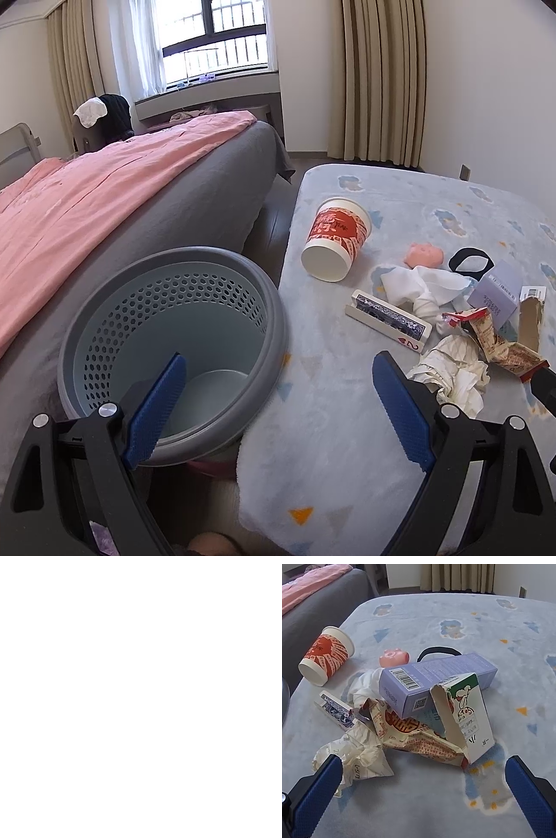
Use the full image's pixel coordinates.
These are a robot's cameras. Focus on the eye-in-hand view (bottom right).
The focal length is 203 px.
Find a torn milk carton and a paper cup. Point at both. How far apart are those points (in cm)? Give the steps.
Torn milk carton: at (470, 717), depth ≈ 18.0 cm
Paper cup: at (325, 659), depth ≈ 27.5 cm
Offset in the image plane ≈ 20.5 cm
Depth offset = 27.5 - 18.0 = 9.5 cm
Straight-line distance = sqrt(offset in the image plane^2 + depth offset^2) = sqrt(20.5^2 + 9.5^2) = 22.6 cm
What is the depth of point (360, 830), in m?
0.157
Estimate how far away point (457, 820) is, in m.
0.162
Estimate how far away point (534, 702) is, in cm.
25.3
